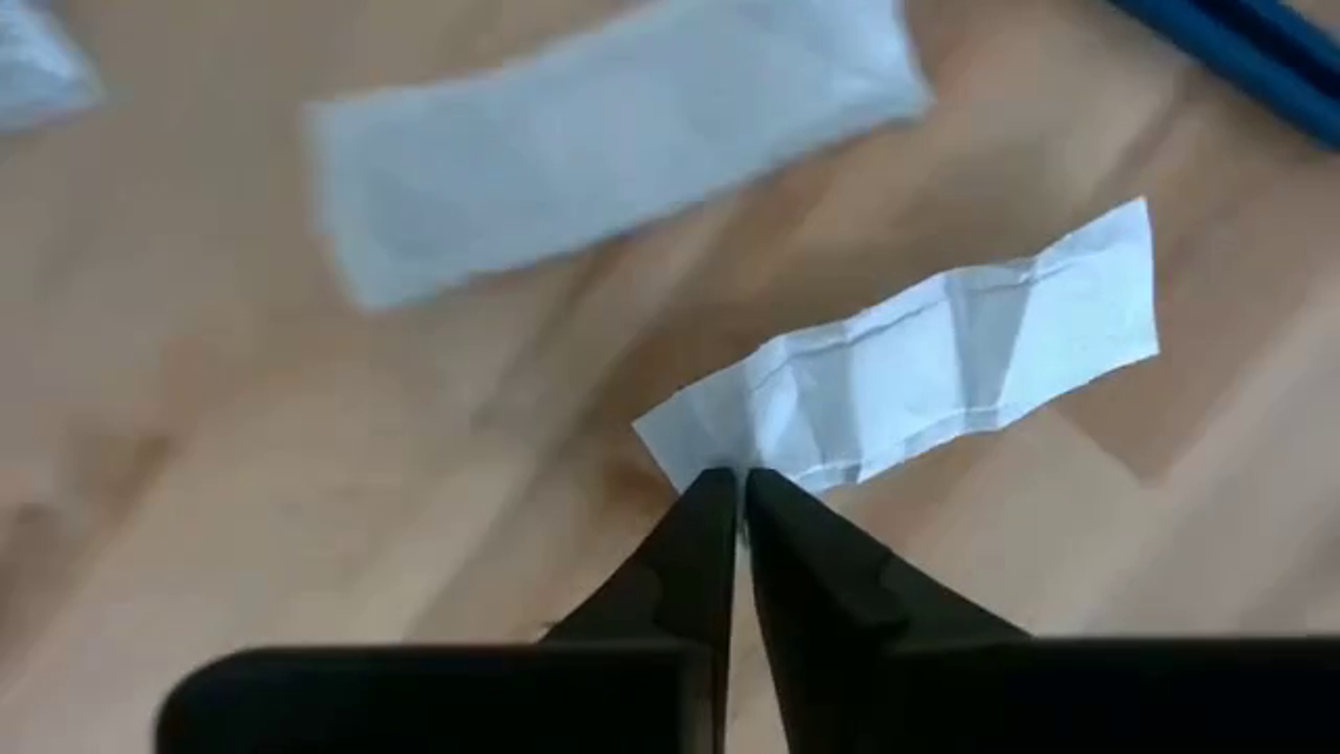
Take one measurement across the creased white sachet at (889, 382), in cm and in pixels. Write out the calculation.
Real size ~ 7.6 cm
Edge pixels: (662, 469), (1153, 281)
Size in the image = sqrt((1153 - 662)**2 + (469 - 281)**2) = 526 px
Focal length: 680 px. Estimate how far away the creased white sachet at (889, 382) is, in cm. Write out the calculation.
Depth = focal length * real size / size in the image = 680 * 7.6 / 526 = 9.8 cm
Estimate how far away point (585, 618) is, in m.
0.061
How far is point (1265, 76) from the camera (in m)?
0.092
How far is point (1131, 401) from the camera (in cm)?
10.1
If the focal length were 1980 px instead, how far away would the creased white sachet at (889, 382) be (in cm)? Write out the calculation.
Depth = focal length * real size / size in the image = 1980 * 7.6 / 526 = 28.6 cm
